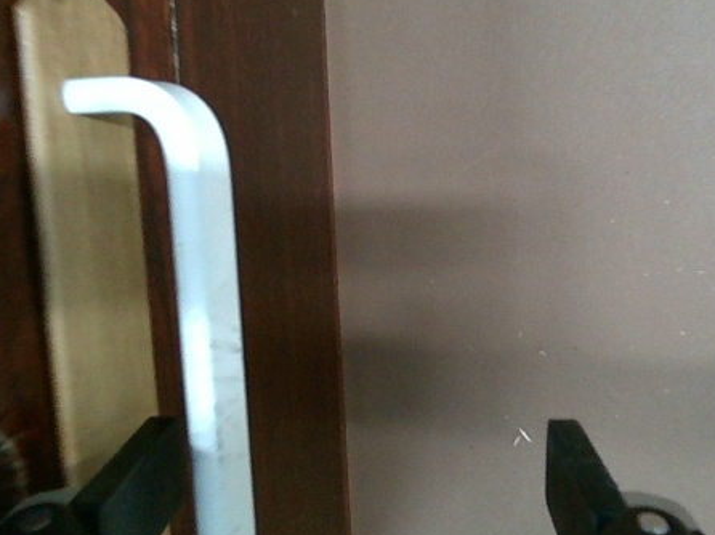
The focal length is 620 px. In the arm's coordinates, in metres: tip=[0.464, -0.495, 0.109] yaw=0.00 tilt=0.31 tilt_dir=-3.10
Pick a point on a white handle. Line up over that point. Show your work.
White handle: pixel (185, 125)
Going straight down, the gripper lands at: (459, 330)
Gap right in the image ≈ -0.024 m
Gap up in the image ≈ 0.085 m
Image right, in the arm's axes = (cos(yaw), sin(yaw)) = (cos(0.00), sin(0.00)) = (1.000, 0.000)
Image up, in the arm's axes = (-sin(yaw), cos(yaw)) = (0.000, 1.000)
Move = gap right · image right + gap up · image up = -0.024 · (1.000, 0.000) + 0.085 · (0.000, 1.000) = (-0.024, 0.085) m
Goal = tip + move = (0.464, -0.495) + (-0.024, 0.085) = (0.440, -0.410) m
Length of the move = √((-0.024)² + 0.085²) = 0.088 m
Lined up already (within 0.02 m)? 0.088 ≥ 0.02, so no
